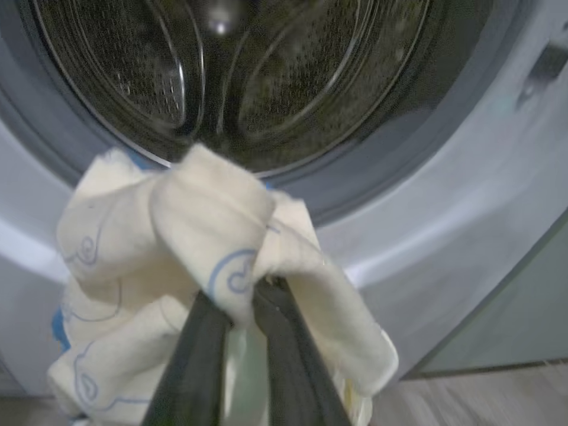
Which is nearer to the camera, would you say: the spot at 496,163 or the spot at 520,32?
spot at 520,32
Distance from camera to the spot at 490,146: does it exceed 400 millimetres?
No.
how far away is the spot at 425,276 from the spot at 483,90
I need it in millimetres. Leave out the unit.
166
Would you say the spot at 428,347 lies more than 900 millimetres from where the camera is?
No.
